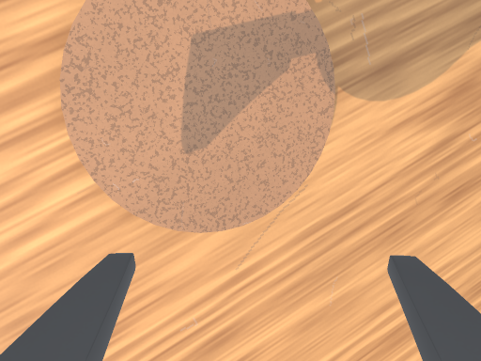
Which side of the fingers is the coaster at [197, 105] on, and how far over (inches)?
left 0.8 in
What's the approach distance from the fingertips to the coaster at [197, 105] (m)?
0.050 m
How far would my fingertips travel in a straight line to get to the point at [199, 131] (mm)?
54 mm
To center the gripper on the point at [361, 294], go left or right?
right
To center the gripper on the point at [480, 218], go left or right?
right
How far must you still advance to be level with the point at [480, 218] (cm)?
8.7 cm
